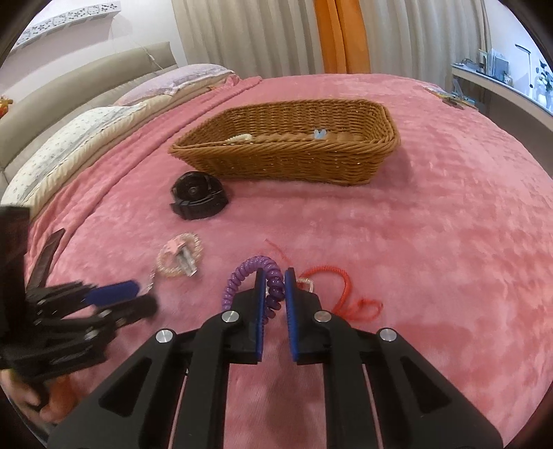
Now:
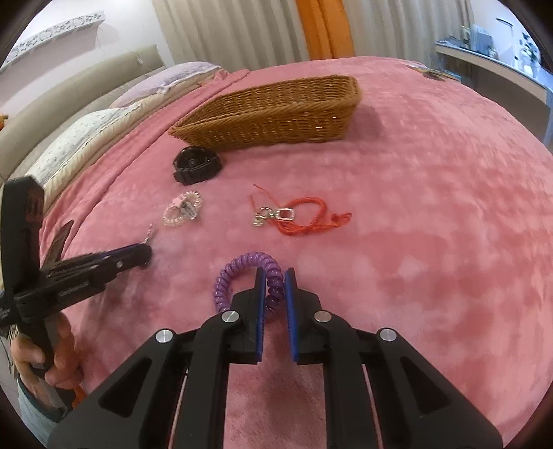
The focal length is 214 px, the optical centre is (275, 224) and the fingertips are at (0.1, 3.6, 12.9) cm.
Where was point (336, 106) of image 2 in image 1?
[373, 151]
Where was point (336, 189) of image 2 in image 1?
[363, 257]
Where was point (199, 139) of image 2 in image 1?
[204, 163]
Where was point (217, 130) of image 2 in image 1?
[225, 156]
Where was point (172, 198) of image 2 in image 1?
[168, 237]
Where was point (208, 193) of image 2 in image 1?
[210, 239]
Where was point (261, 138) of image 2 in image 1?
[275, 171]
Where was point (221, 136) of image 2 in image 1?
[229, 163]
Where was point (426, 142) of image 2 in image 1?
[457, 194]
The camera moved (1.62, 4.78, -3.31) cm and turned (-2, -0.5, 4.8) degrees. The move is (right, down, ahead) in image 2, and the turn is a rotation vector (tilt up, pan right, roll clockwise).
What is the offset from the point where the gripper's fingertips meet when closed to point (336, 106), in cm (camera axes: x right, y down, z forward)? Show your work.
In image 1: (373, 151)
Lens distortion: large, but it has little effect on this depth
Corrected for the turn = (373, 151) rotated by (2, 0.5, -4.8) degrees = (370, 134)
Shift in x = 370 - 336 = 34 px
Pixels from centre = 370 - 275 = 95 px
Depth = (focal length · move right - pixels from centre · move ahead) / shift = (214 · 1.62 - 95 · (-3.31)) / 34 = (346.68 - (-314.45)) / 34 = 661.13 / 34 = 19.4 cm
Right of the camera ≈ 6.4 cm
Down from the camera ≈ -12.4 cm
From the fingertips = (right, down, depth) - fingertips = (6.4, -12.4, 19.4) - (0.1, 3.6, 12.9) = (6.3, -16.0, 6.5) cm
Would closing now pinch that exact spot? no
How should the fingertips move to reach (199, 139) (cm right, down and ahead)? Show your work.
In image 1: (204, 163)
Lens distortion: too large to triangulate
Depth by eye ≈ 29.3 cm
Right of the camera ≈ -11.6 cm
Down from the camera ≈ -12.9 cm
From the fingertips = (right, down, depth) - fingertips = (-11.6, -12.9, 29.3) - (0.1, 3.6, 12.9) = (-11.7, -16.5, 16.4) cm
Would closing now pinch that exact spot? no
